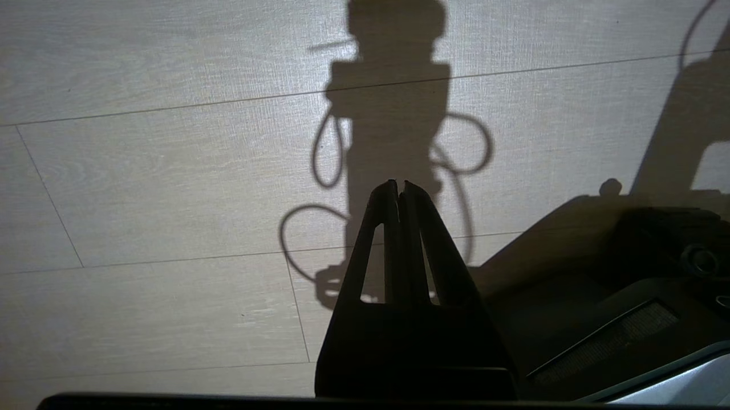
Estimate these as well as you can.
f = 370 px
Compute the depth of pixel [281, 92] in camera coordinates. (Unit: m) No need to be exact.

Roughly 0.41 m.

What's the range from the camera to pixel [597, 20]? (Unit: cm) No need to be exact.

Roughly 38 cm.

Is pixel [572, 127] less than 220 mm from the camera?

No.

